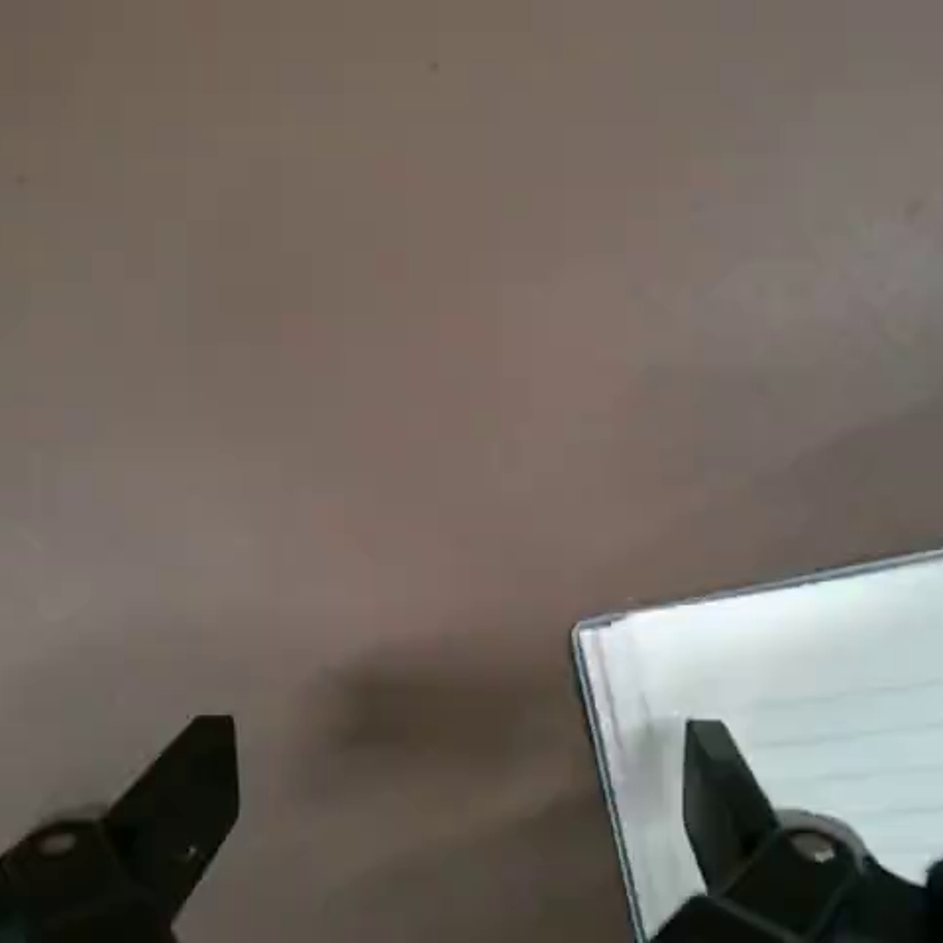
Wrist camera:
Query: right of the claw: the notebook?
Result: Yep.
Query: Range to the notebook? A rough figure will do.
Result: The notebook sits about 16 centimeters away.
